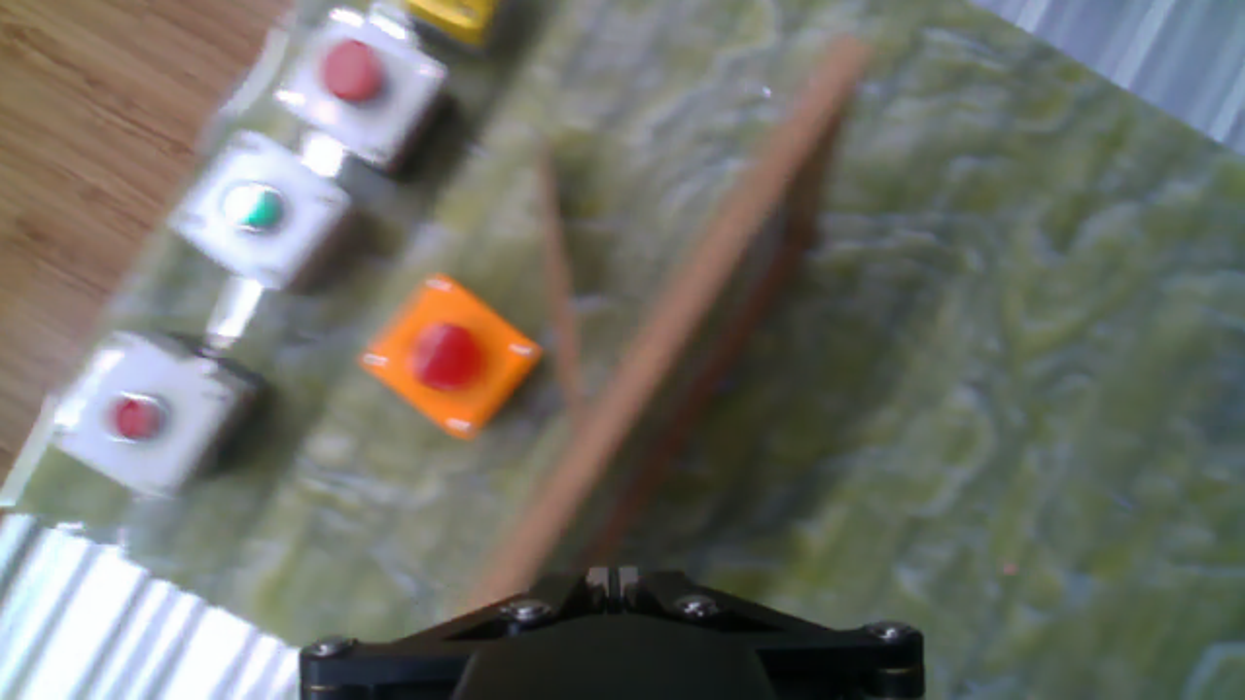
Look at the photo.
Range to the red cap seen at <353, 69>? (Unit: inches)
Around 20.5 inches

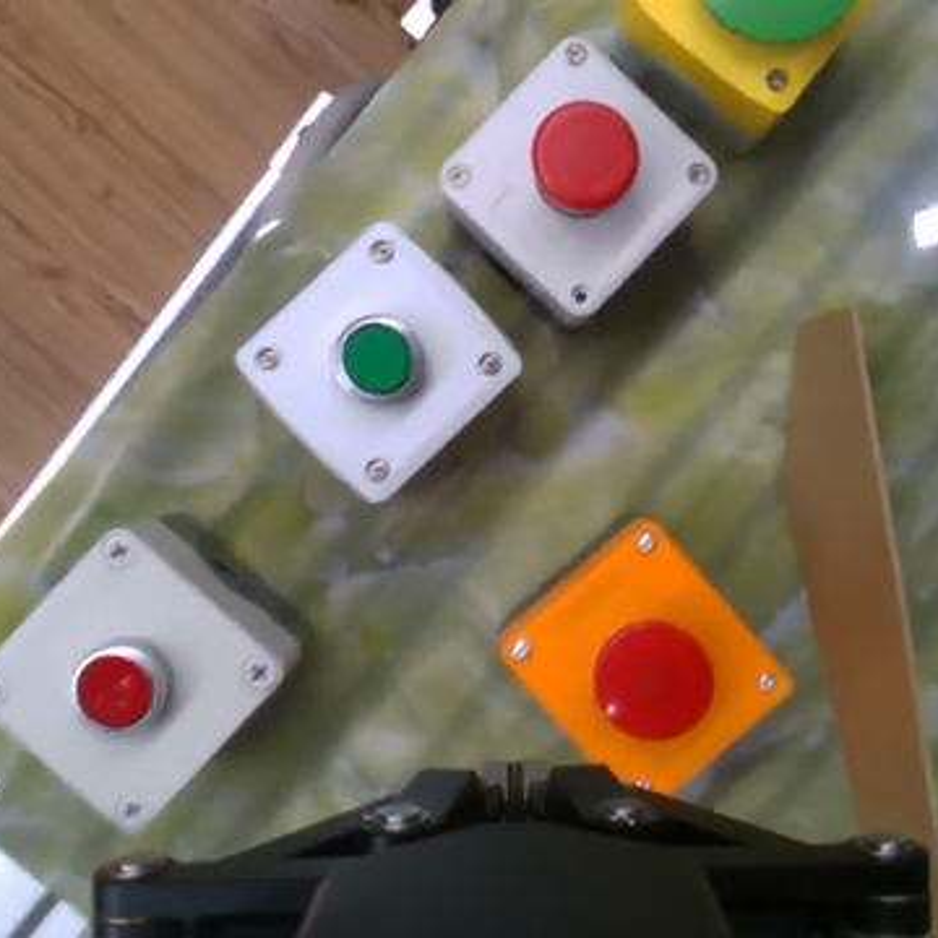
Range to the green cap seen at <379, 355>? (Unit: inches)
Around 14.9 inches

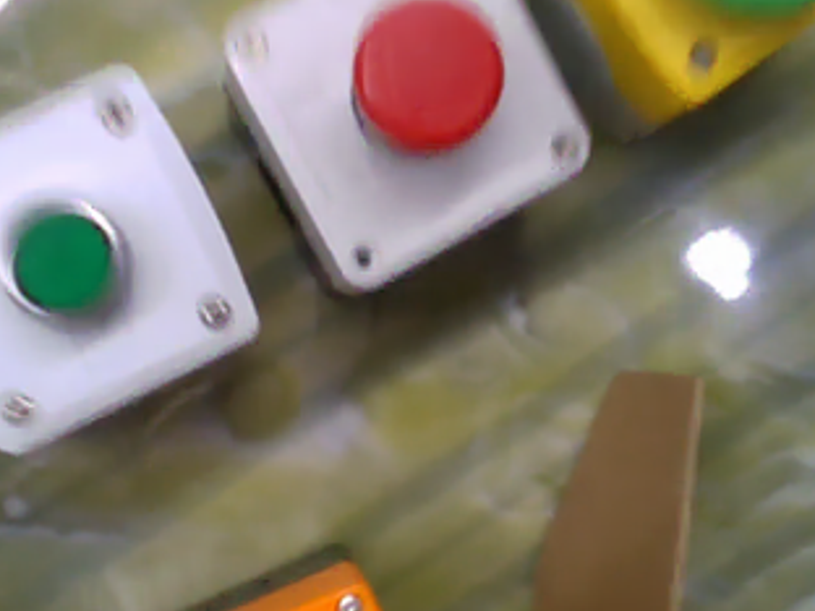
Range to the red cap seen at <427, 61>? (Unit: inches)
Around 11.3 inches

